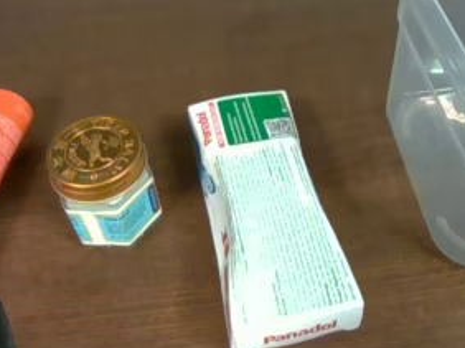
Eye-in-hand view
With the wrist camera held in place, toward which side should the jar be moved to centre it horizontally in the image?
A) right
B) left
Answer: A
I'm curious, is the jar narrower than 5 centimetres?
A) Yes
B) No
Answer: A
